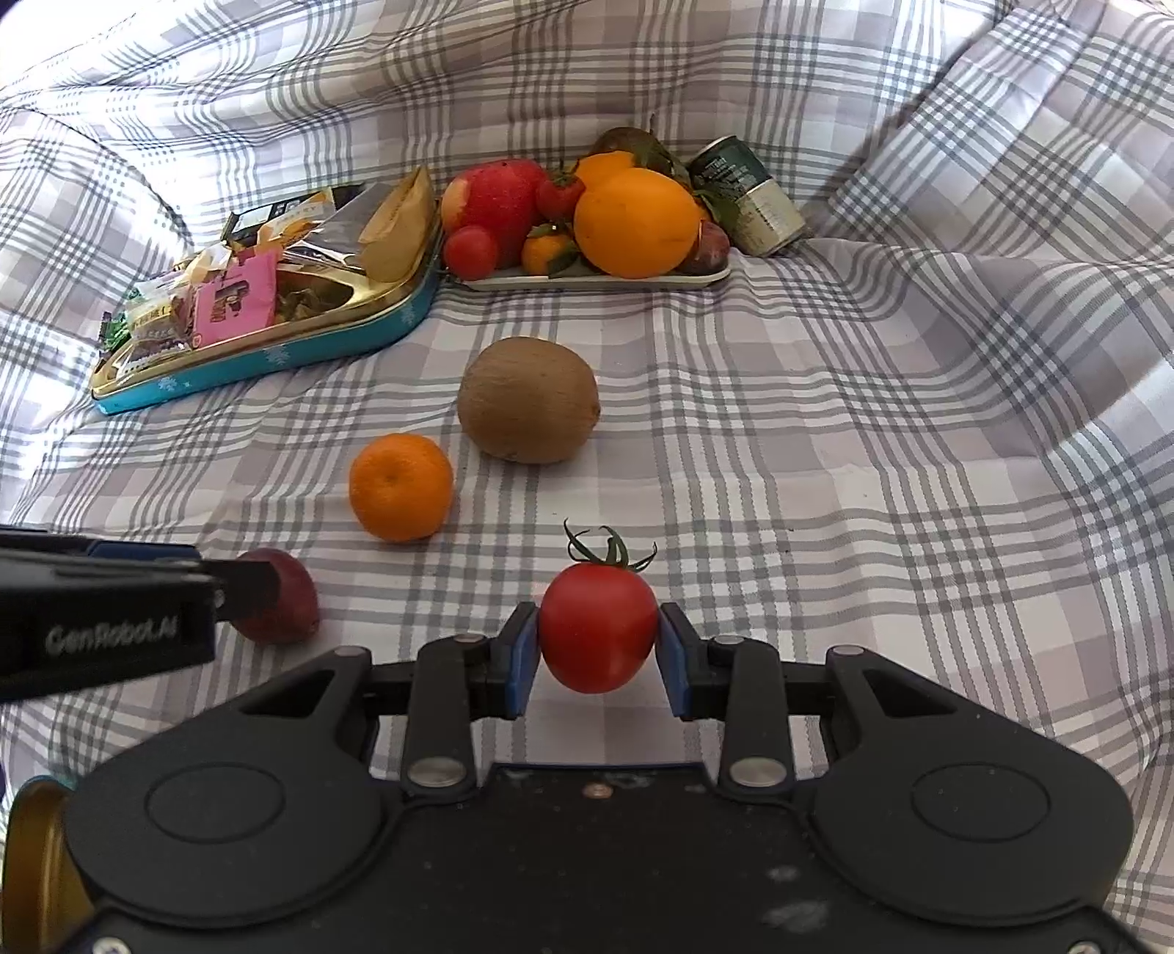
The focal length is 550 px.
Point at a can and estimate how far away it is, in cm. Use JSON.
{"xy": [727, 166], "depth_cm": 35.4}
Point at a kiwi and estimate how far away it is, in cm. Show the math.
Position in the image: (527, 398)
Edges: (460, 383), (598, 419)
Apparent span = sqrt((598 - 460)^2 + (419 - 383)^2) = 143 px
Physical span: about 5.9 cm
Distance from the camera = focal length * physical span / apparent span = 550 * 5.9 / 143 = 22.7 cm
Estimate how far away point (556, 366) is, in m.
0.21
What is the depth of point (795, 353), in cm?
28.1
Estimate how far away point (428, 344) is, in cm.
29.8
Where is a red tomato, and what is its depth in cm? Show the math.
Position in the image: (596, 617)
Edges: (546, 662), (648, 586)
Apparent span = sqrt((648 - 546)^2 + (662 - 586)^2) = 127 px
Physical span: about 3.2 cm
Distance from the camera = focal length * physical span / apparent span = 550 * 3.2 / 127 = 13.9 cm
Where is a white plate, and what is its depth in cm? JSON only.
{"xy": [577, 276], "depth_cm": 31.8}
